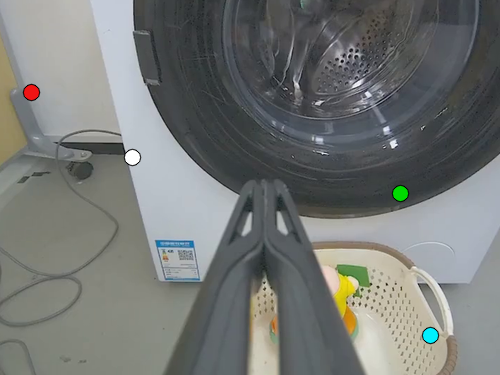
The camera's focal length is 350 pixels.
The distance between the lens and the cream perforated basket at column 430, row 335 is 483 mm.
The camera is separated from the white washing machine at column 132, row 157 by 531 mm.
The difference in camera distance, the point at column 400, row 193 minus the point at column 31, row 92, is -571 mm.
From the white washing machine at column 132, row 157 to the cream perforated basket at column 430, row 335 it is 505 mm.
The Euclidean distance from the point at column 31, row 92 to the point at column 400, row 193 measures 1091 mm.
